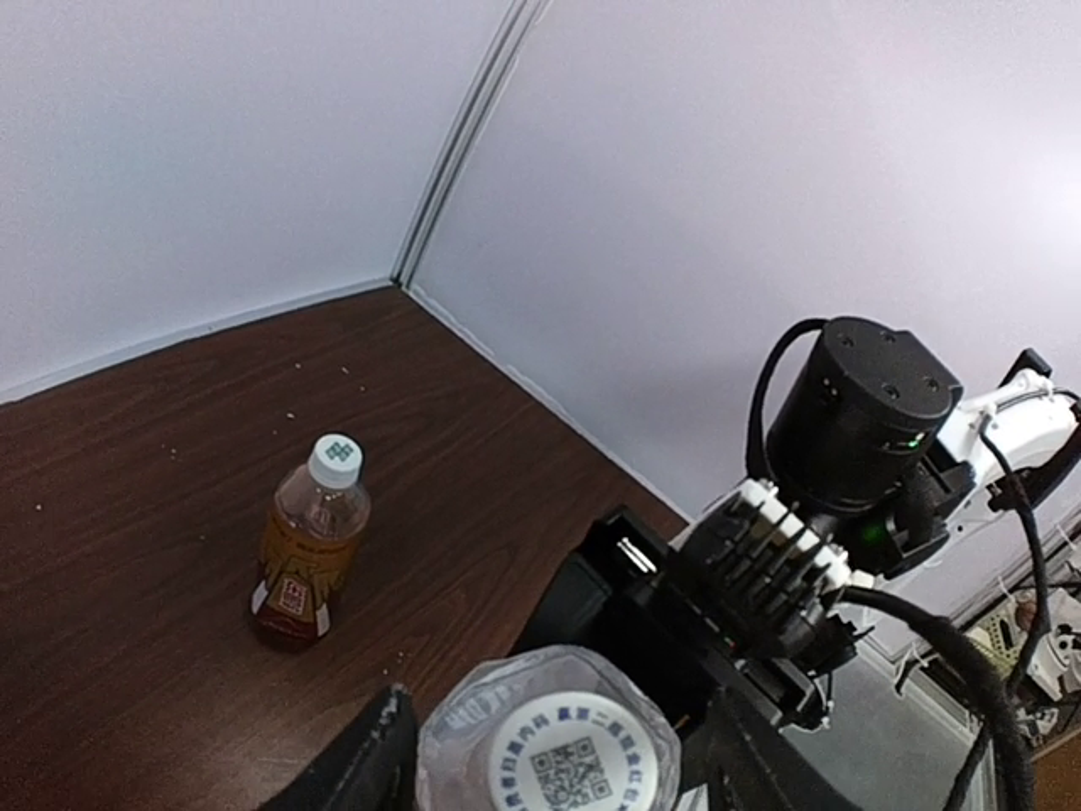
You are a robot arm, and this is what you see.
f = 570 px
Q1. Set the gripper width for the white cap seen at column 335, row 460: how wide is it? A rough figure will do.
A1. about 3 cm

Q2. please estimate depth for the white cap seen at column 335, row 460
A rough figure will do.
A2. about 31 cm

